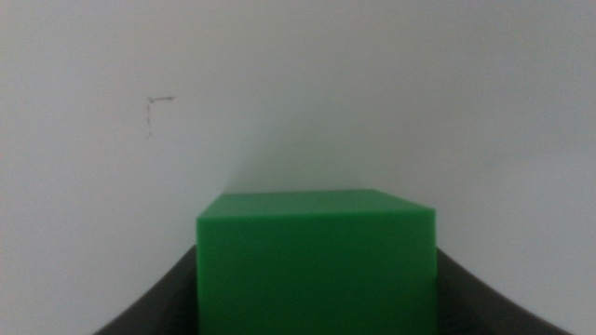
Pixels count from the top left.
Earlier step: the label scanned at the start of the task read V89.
Compare the depth of the spot at pixel (220, 132) and the green cube at pixel (315, 265). Which is farther? Tell me briefly. -> The spot at pixel (220, 132) sits farther back.
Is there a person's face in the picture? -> No, there isn't.
distance from the spot at pixel (179, 170) to the green cube at pixel (315, 265)? Tell me briefly. -> Close to 66 millimeters.
More than 56 millimeters between the camera and the spot at pixel (179, 170)? -> Yes
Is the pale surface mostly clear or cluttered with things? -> The pale surface is mostly clear.
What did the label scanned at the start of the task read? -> It read V89.
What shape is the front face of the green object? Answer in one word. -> Square
